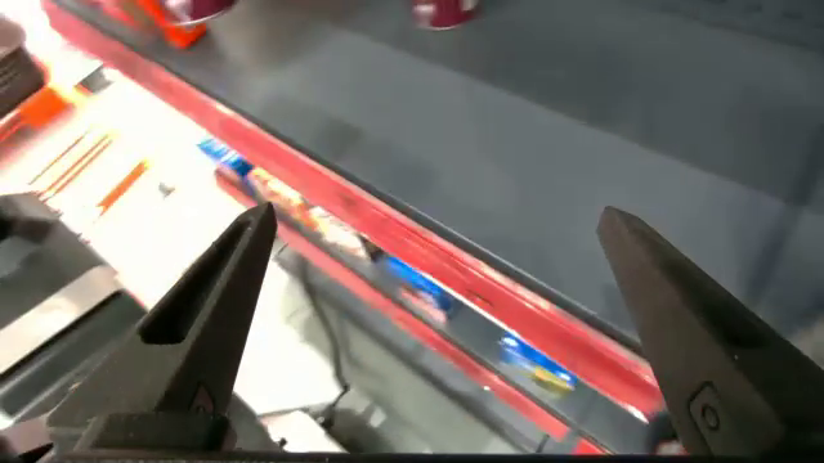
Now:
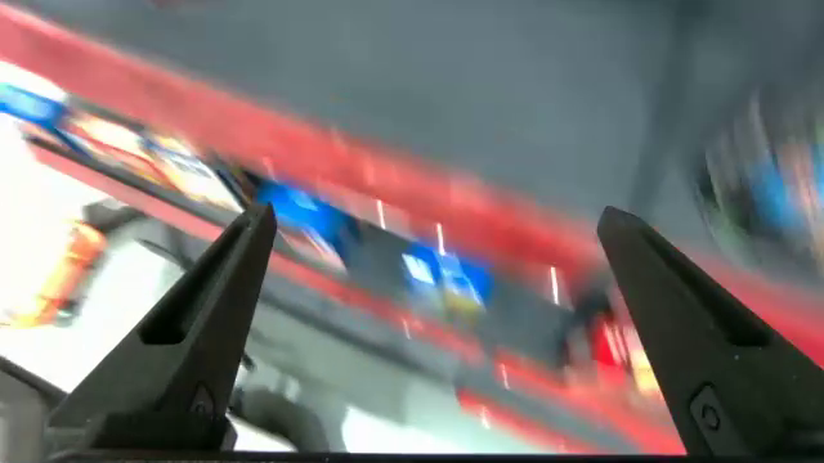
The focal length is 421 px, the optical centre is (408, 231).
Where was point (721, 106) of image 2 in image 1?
out of view
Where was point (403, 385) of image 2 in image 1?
[482, 441]
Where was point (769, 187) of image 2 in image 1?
out of view
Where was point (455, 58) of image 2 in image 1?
[572, 202]
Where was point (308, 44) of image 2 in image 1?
[453, 176]
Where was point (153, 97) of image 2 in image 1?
[334, 201]
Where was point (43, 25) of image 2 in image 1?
[272, 142]
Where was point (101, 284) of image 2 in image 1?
hidden
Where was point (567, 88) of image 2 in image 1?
[671, 242]
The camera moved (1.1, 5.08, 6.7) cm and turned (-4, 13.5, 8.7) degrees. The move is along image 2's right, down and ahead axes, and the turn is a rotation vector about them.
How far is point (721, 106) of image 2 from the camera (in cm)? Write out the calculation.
In image 1: out of view, so can't triangulate
Depth by eye ≈ 25.0 cm
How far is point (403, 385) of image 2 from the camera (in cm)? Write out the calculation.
In image 1: (482, 441)
Lens distortion: small
With the camera's turn undone = (482, 441) rotated by (4, -13.5, -8.7) degrees = (409, 396)
Shift in y = 396 - 385 = 11 px
Pixels from centre = 396 - 231 = 165 px
Depth = (focal length × move down - pixels from centre × move ahead) / shift = (421 × 5.08 - 165 × 6.7) / 11 = (2138.68 - 1105.5) / 11 = 1033.18 / 11 = 93.9 cm
